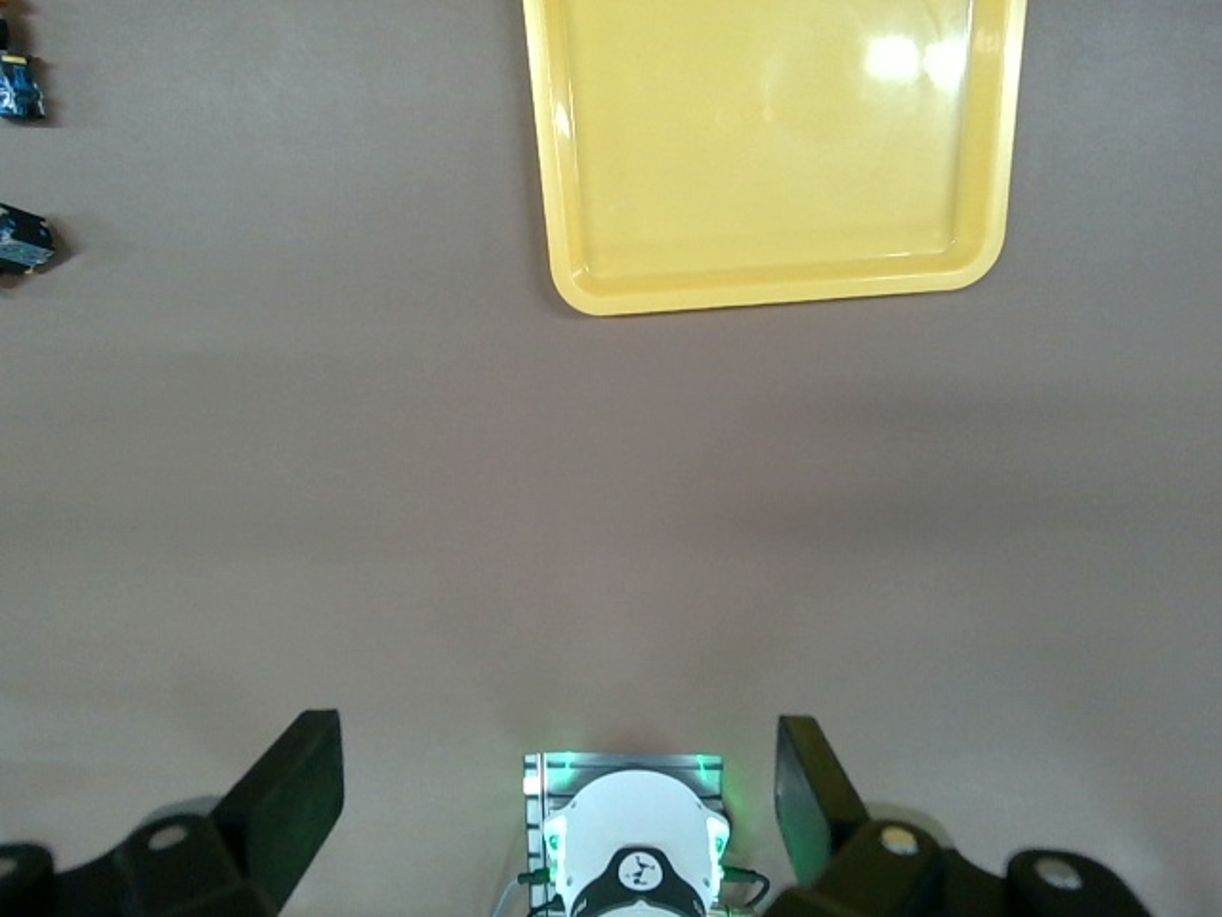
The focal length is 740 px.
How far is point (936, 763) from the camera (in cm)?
71.5
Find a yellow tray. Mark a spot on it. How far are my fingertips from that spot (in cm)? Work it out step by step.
Where the fingertips would meet: pixel (567, 730), depth ≈ 16.4 cm
Yellow tray: pixel (764, 153), depth ≈ 54.2 cm
Forward = object depth - fingertip depth = 54.2 - 16.4 = 37.8 cm
Right of the fingertips ≈ 12.0 cm
Down from the fingertips ≈ -28.6 cm
Distance = √(forward² + right² + down²) = √(37.8² + 12.0² + (-28.6)²) = 48.9 cm
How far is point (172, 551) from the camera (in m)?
0.65
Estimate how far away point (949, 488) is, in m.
0.62
